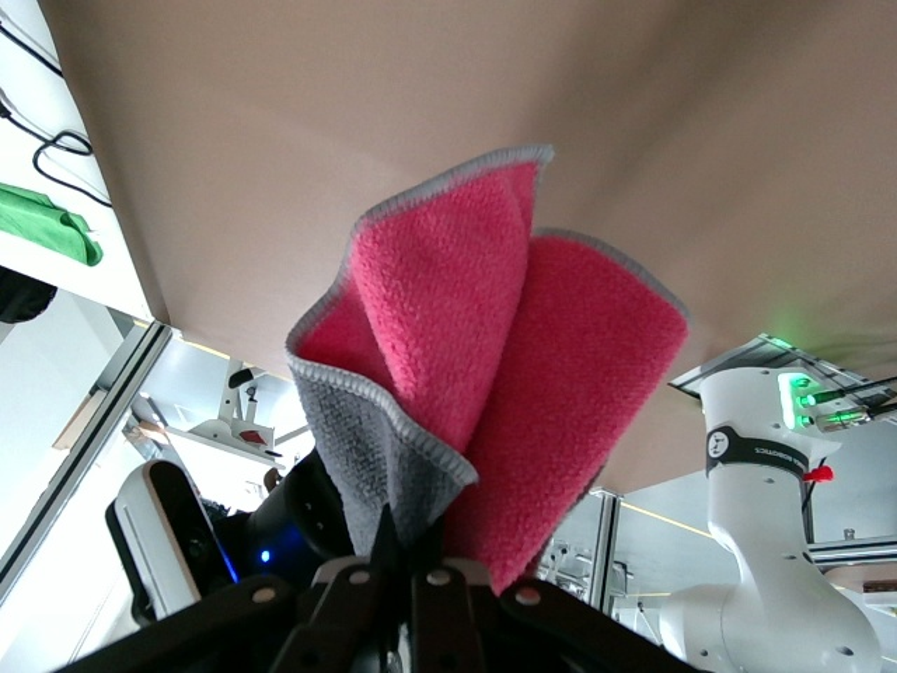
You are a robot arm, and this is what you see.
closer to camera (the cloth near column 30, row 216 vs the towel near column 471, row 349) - The towel
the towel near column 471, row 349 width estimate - 10.2 cm
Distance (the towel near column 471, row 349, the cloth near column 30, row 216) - 109.5 cm
